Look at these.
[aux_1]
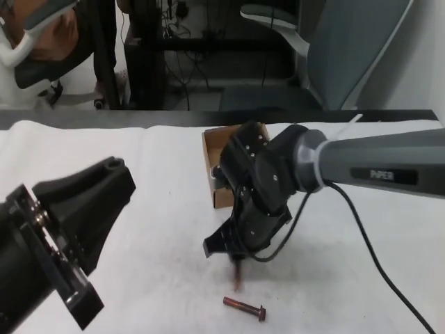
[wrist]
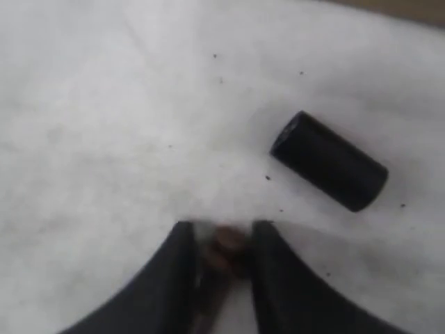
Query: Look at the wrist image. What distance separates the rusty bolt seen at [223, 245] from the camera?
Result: 11.3 cm
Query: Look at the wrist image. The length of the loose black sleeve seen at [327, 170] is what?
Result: 3.6 cm
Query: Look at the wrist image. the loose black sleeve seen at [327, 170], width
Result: 1.8 cm
